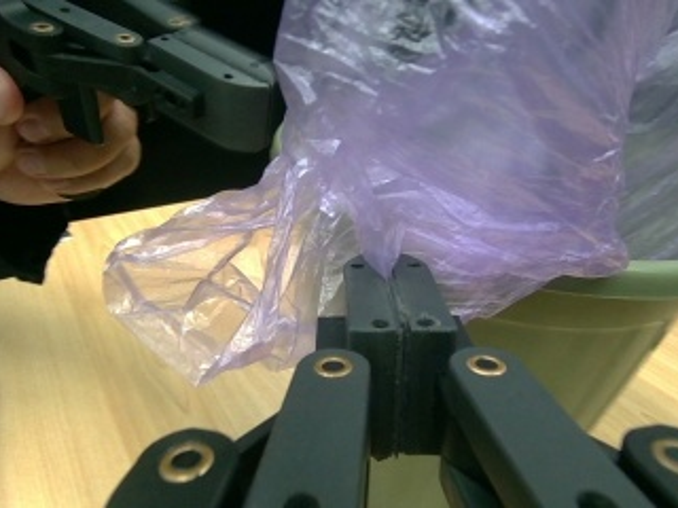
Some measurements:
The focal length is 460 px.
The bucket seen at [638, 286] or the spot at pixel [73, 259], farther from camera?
spot at pixel [73, 259]
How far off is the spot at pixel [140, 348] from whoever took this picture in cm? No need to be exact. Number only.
36
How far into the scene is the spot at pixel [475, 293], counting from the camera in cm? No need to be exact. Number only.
11
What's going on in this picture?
A black gripper in the foreground holds part of a translucent purple bag over a light green container, while a hand holds another black device at the upper left.
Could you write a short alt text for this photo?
A black gripper pinches a thin purple plastic bag at the rim of a pale green bin.
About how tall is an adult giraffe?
An adult giraffe usually stands about 4.3 to 5.5 metres tall.
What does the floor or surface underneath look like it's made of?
Light wood or wood-look material
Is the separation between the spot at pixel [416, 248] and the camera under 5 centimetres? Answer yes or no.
No
